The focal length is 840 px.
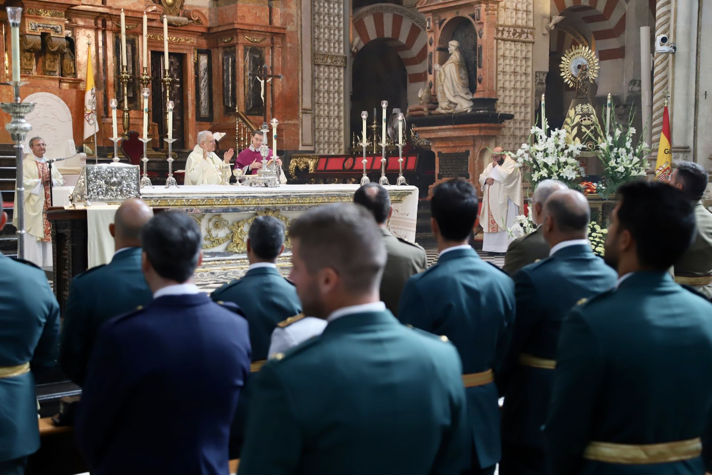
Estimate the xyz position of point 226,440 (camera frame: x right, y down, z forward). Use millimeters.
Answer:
(-364, 570, 2354)

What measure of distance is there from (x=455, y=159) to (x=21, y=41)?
25.3ft

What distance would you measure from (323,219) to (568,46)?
20.2m

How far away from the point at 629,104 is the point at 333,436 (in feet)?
60.2

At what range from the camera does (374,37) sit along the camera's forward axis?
68.3ft

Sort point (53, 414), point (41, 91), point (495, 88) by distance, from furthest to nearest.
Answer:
point (495, 88), point (41, 91), point (53, 414)

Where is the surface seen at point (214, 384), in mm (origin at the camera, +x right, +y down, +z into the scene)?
(-380, 394, 2252)

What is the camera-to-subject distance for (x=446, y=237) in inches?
117

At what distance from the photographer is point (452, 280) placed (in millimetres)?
2818

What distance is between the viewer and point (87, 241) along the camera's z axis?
6.82 meters

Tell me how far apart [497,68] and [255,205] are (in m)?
8.43

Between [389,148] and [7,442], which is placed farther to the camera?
[389,148]

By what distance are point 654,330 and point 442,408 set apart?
0.67m

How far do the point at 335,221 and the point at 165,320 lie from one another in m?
0.75

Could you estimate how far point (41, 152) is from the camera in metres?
10.8

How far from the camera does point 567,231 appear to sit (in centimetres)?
306

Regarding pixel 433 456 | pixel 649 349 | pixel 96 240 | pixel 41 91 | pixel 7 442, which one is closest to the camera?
pixel 433 456

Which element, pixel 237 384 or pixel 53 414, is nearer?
pixel 237 384

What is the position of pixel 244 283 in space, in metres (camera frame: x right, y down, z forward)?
(-0.43, 0.18, 3.23)

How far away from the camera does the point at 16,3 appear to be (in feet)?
42.9

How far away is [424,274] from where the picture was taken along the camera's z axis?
9.36 feet

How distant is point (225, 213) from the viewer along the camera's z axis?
890 cm

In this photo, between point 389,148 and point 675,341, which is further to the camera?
point 389,148
